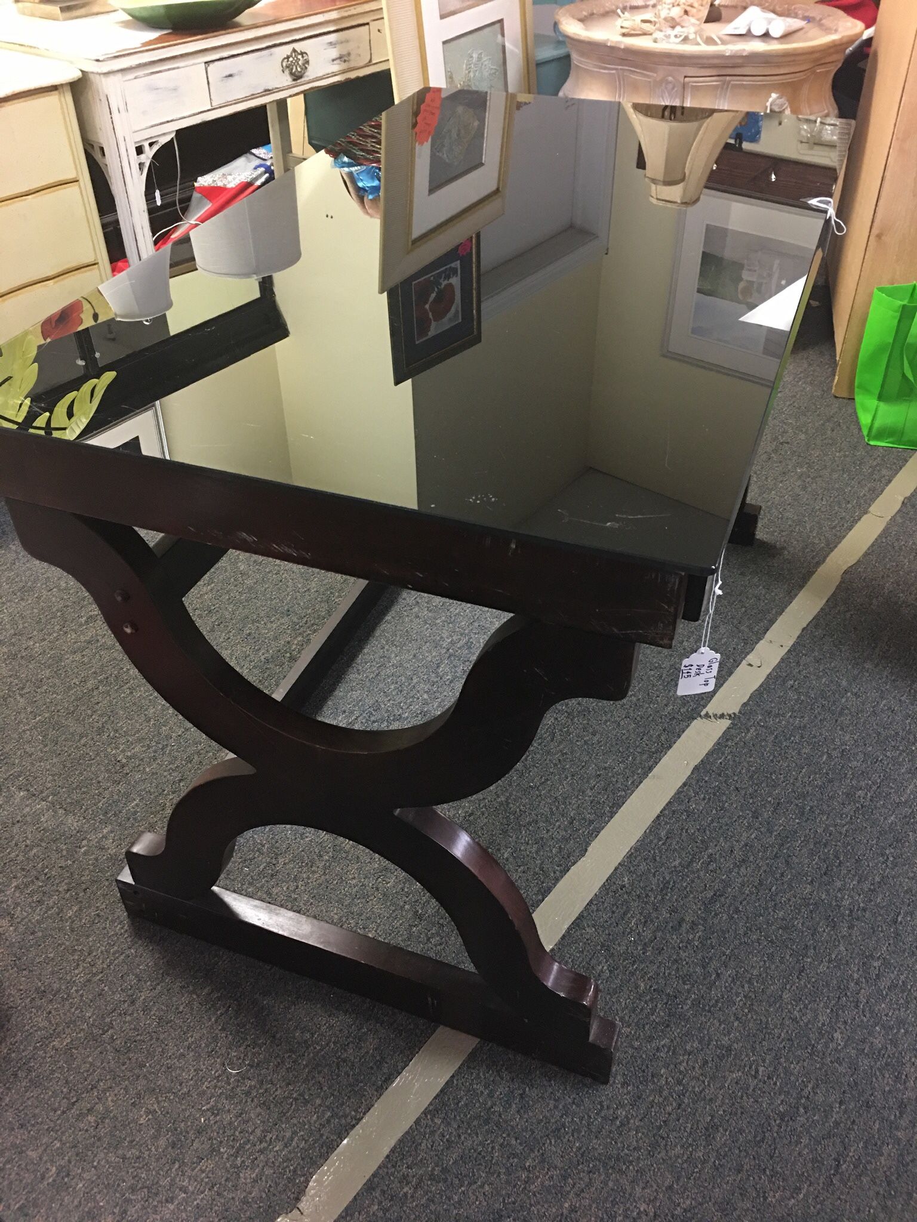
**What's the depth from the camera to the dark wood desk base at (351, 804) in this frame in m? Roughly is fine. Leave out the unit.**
1.7

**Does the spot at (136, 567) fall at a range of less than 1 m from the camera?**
no

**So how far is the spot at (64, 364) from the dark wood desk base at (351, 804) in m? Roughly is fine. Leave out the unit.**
0.6

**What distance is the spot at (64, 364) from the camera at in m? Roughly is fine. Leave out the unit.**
1.5

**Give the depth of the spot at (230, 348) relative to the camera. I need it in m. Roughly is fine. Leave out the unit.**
1.6

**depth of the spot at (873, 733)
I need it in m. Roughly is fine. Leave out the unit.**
2.1

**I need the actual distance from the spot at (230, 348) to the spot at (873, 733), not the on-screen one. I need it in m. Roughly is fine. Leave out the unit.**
1.1

